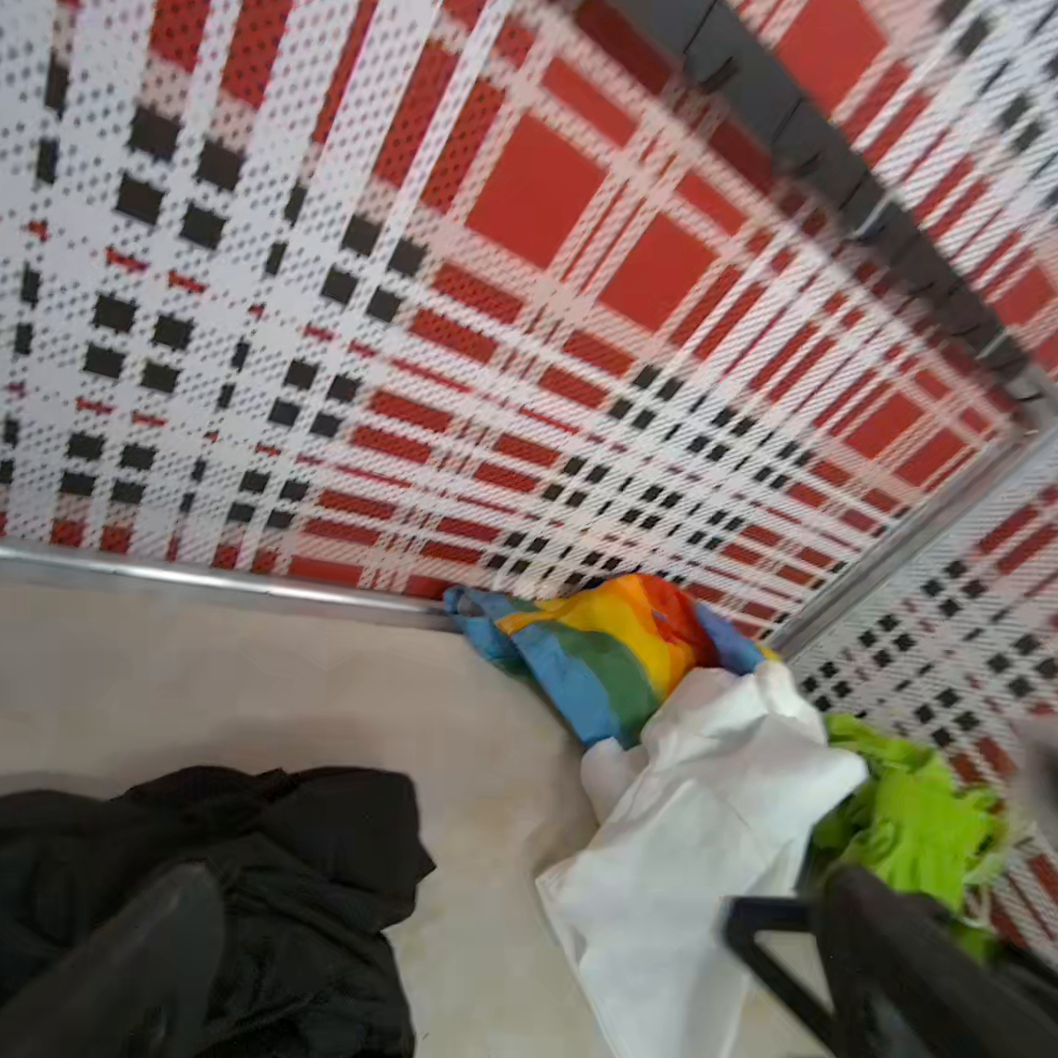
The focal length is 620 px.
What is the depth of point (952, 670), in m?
0.77
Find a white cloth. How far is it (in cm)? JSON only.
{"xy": [705, 834], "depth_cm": 49.2}
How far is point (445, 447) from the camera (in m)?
0.52
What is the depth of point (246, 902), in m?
0.28
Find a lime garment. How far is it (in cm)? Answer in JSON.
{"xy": [922, 829], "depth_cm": 57.4}
